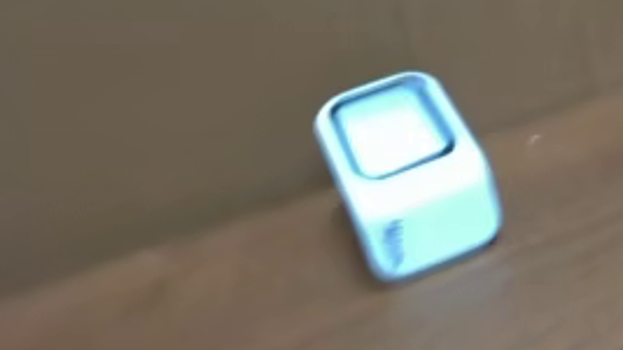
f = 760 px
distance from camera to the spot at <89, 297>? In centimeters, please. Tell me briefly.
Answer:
In camera coordinates, the spot at <89, 297> has a depth of 60.3 cm.
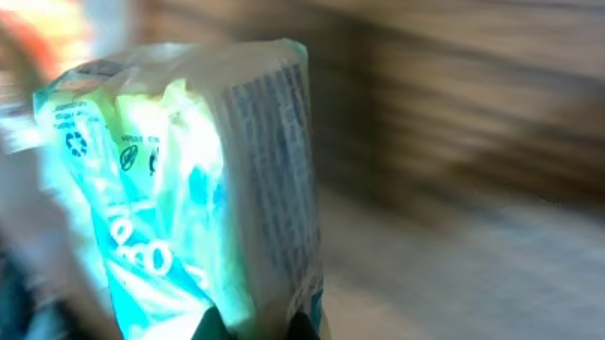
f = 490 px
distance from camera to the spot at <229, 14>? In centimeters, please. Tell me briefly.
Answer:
In camera coordinates, the spot at <229, 14> has a depth of 11.3 cm.
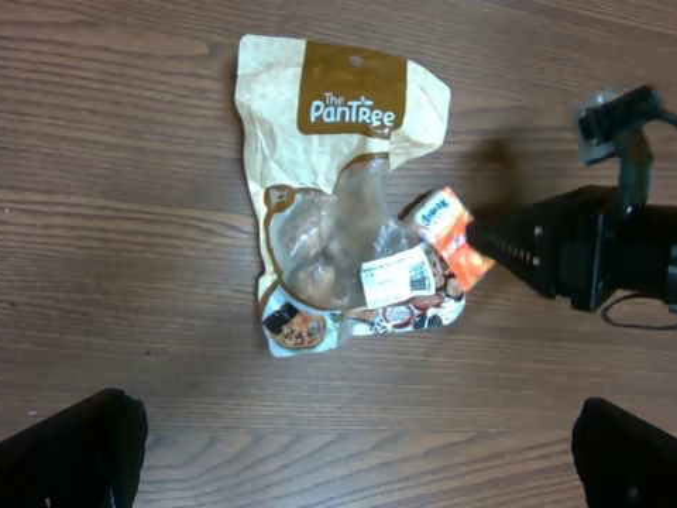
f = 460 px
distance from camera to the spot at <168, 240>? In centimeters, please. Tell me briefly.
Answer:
In camera coordinates, the spot at <168, 240> has a depth of 32.8 cm.
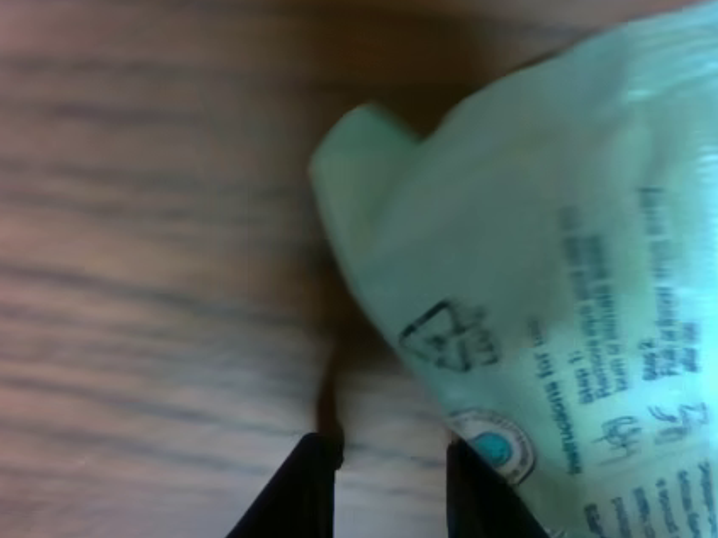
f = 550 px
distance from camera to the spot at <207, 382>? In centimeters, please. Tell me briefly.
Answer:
In camera coordinates, the spot at <207, 382> has a depth of 9.7 cm.
